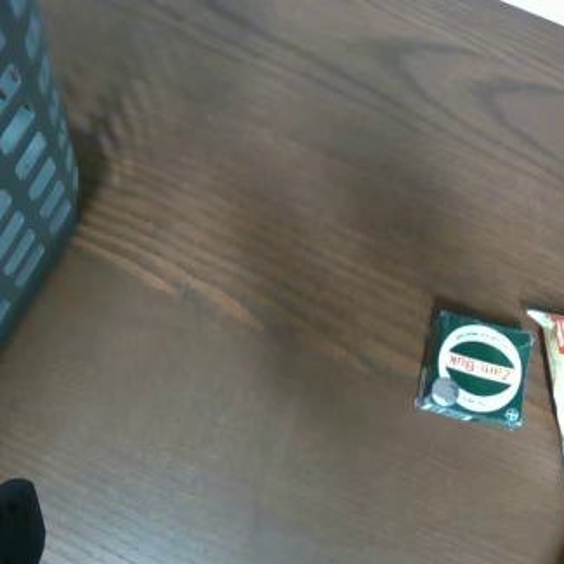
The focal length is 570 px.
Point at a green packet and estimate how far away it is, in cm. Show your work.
Position in the image: (476, 353)
Edge pixels: (423, 359), (525, 380)
Apparent span = √((525 − 423)² + (380 − 359)²) = 104 px
True span ≈ 6.6 cm
Distance from the camera = focal length × true span / apparent span = 570 × 6.6 / 104 = 36.2 cm
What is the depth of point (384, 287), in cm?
39.3
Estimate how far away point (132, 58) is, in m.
0.422
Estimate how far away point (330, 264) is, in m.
0.393
